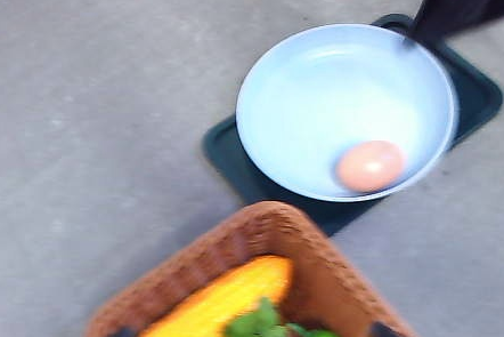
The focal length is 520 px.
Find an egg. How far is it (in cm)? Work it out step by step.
Position in the image: (370, 167)
Edges: (341, 183), (401, 149)
Span in pixels = √((401 - 341)² + (183 - 149)²) = 69 px
True span ≈ 6.5 cm
Depth = focal length · true span / span in pixels = 520 · 6.5 / 69 = 49.0 cm
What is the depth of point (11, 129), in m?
0.570
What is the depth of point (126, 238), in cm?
49.3
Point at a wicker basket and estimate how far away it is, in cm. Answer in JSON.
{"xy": [220, 248], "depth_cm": 41.8}
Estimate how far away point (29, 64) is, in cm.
61.3
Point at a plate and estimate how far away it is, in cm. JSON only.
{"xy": [324, 87], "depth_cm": 54.5}
